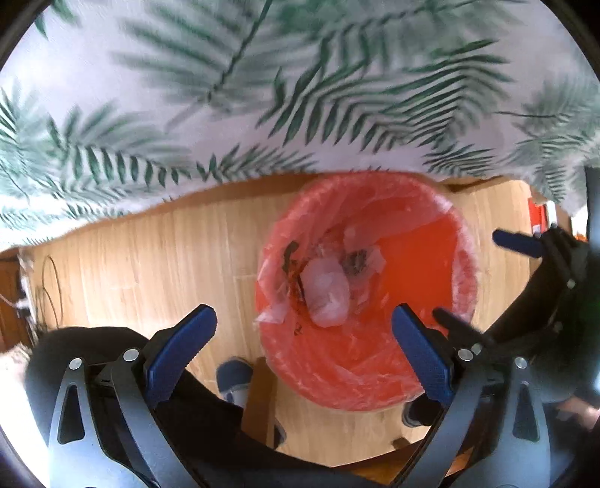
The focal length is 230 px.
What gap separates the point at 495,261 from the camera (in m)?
0.556

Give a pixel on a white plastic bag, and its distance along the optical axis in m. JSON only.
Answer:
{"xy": [324, 291], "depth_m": 0.399}

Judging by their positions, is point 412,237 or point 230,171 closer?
point 230,171

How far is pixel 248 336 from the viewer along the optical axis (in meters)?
0.517

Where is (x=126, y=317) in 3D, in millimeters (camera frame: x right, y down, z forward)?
(-481, 204, 494)

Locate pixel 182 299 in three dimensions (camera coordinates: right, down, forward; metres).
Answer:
(-0.285, 0.134, 0.506)

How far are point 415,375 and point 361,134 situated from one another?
0.312 metres

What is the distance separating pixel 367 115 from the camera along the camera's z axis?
12.3 cm

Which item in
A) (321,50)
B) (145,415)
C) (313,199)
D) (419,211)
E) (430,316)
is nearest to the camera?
(145,415)

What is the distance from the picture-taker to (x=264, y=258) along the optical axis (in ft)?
0.755

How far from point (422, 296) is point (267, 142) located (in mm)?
328

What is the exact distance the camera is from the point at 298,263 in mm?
392

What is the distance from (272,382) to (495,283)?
0.745 metres

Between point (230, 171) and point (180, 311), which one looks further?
point (180, 311)

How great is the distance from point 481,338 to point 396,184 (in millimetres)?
196

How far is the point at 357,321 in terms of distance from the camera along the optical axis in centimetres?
45.3

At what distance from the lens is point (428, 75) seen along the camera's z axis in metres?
0.078

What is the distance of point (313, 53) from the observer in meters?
0.069

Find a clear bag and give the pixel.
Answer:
(443, 263)
